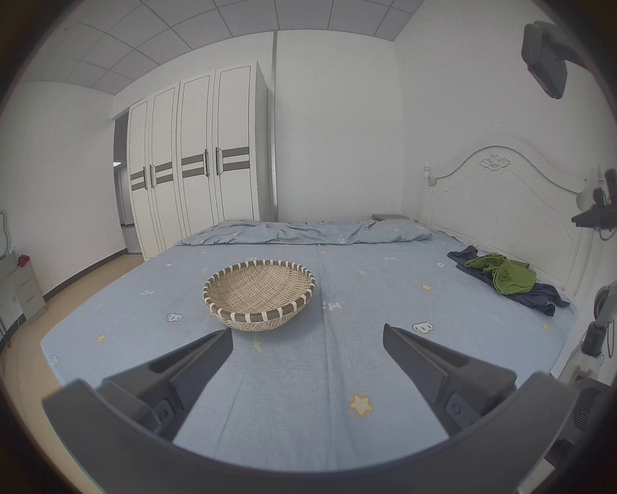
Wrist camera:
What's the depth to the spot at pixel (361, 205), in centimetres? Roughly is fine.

about 188 cm

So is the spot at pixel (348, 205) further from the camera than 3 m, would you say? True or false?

false

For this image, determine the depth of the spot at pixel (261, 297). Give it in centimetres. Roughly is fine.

about 45 cm

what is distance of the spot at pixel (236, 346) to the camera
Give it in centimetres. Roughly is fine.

about 29 cm

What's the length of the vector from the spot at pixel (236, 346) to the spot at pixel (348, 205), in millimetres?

about 1842 mm

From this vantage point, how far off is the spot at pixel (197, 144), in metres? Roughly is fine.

about 1.16 m

